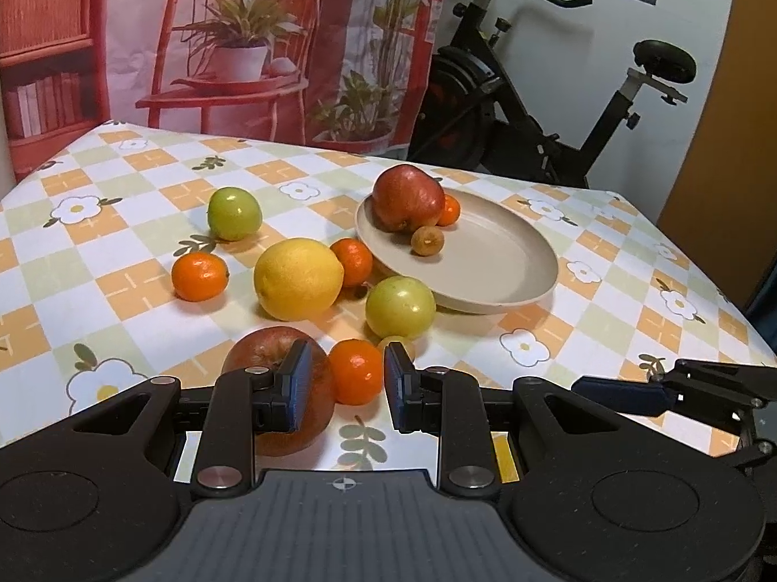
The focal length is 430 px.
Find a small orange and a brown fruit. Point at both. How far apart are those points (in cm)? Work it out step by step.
Small orange: at (199, 275), depth ≈ 28.2 cm
Brown fruit: at (409, 200), depth ≈ 37.7 cm
Gap in the image plane ≈ 16.8 cm
Depth gap = 37.7 − 28.2 = 9.5 cm
Distance = √(gap in the image plane² + depth gap²) = √(16.8² + 9.5²) = 19.3 cm
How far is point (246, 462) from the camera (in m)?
0.066
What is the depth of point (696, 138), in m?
0.671
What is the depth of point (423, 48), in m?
1.268
